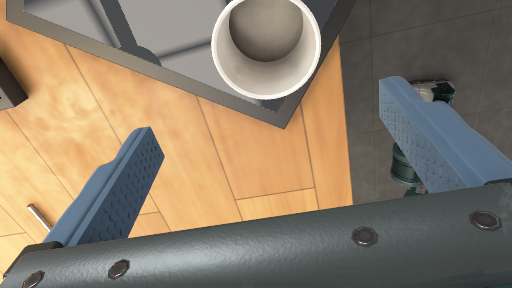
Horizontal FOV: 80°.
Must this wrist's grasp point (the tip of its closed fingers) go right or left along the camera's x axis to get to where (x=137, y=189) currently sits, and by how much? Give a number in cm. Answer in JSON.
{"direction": "left", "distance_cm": 5.4}

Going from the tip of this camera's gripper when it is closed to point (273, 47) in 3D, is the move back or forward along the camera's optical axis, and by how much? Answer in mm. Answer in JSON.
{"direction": "forward", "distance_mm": 184}

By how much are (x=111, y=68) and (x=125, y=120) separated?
73 mm

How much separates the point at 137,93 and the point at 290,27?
0.692ft

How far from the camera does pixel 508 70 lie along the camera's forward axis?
44.80 inches

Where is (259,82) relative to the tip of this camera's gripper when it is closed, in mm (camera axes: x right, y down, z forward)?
(0, -48, 147)

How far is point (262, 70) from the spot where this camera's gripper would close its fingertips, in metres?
0.18

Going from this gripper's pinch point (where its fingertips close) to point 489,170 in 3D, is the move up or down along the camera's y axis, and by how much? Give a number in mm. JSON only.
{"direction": "down", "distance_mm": 18}

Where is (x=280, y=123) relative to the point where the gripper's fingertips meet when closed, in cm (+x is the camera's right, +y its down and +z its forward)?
(2.8, -1.5, 24.7)

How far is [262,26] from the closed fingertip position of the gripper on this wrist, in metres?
0.21

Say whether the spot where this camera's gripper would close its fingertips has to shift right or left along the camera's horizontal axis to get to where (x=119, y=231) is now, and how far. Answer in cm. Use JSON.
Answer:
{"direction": "left", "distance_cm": 5.5}

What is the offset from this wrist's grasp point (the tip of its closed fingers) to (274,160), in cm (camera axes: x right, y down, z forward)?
(2.4, 3.5, 29.9)

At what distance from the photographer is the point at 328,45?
0.34 meters

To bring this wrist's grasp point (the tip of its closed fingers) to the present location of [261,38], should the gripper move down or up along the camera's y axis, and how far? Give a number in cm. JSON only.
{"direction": "up", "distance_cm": 10.2}

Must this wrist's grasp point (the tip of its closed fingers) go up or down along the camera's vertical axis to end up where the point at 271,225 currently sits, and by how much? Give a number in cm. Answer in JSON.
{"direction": "down", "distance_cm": 2.8}

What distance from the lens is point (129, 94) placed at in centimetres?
39.8

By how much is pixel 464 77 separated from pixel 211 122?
1143mm

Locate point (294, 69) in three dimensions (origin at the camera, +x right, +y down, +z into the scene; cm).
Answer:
(3.7, -7.2, 29.7)

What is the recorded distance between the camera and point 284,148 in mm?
439

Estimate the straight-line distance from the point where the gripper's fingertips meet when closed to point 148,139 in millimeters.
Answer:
57
